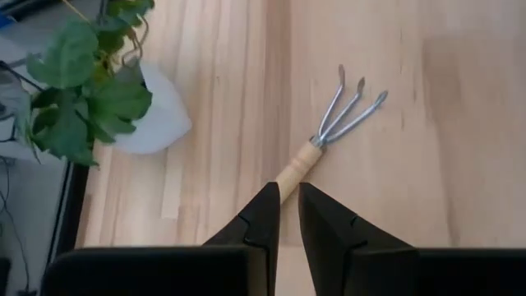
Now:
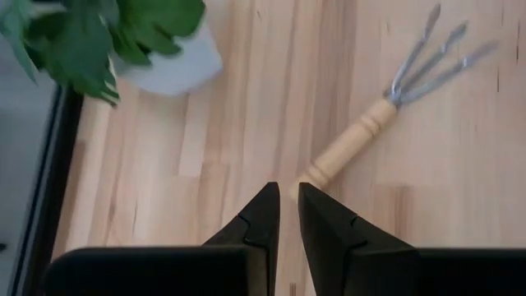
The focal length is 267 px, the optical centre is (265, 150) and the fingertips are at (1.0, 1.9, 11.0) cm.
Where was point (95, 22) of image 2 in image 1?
[75, 116]
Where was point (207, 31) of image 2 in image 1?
[178, 99]
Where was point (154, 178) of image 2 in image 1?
[143, 221]
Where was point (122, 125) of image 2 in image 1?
[119, 181]
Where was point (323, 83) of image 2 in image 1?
[267, 134]
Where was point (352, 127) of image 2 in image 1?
[286, 169]
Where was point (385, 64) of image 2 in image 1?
[314, 112]
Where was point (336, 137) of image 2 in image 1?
[275, 178]
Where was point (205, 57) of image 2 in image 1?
[172, 122]
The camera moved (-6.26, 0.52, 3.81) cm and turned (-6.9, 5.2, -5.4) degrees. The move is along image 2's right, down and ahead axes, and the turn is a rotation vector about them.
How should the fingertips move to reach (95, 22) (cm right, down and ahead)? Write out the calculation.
In image 1: (75, 116)
Lens distortion: small
Without the rotation = (75, 116) rotated by (6.9, -5.2, 5.4) degrees = (36, 58)
Disparity in x = 36 - 95 = -59 px
Pixels from centre = 36 - 265 = -229 px
Depth = (focal length * move right - pixels from centre * move ahead) / disparity = (267 * (-6.26) - (-229) * 3.81) / (-59) = (-1671.42 - (-872.49)) / (-59) = -798.93 / (-59) = 13.5 cm
Right of the camera ≈ -8.7 cm
Down from the camera ≈ -6.6 cm
Offset = (right, down, depth) - fingertips = (-8.7, -6.6, 13.5) - (1.0, 1.9, 11.0) = (-9.7, -8.5, 2.5) cm
Between the fingers? no
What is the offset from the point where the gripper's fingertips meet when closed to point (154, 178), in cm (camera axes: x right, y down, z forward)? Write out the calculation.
In image 1: (143, 221)
Lens distortion: small
Without the rotation = (143, 221) rotated by (6.9, -5.2, 5.4) degrees = (111, 177)
Disparity in x = 111 - 154 = -43 px
Pixels from centre = 111 - 265 = -154 px
Depth = (focal length * move right - pixels from centre * move ahead) / disparity = (267 * (-6.26) - (-154) * 3.81) / (-43) = (-1671.42 - (-586.74)) / (-43) = -1084.68 / (-43) = 25.2 cm
Right of the camera = (x - centre x) * depth / focal length = (154 - 265) * 25.2 / 267 = -10.5 cm
Down from the camera = (y - centre y) * depth / focal length = (178 - 150) * 25.2 / 267 = 2.6 cm
Offset = (right, down, depth) - fingertips = (-10.5, 2.6, 25.2) - (1.0, 1.9, 11.0) = (-11.5, 0.7, 14.2) cm
Between the fingers? no
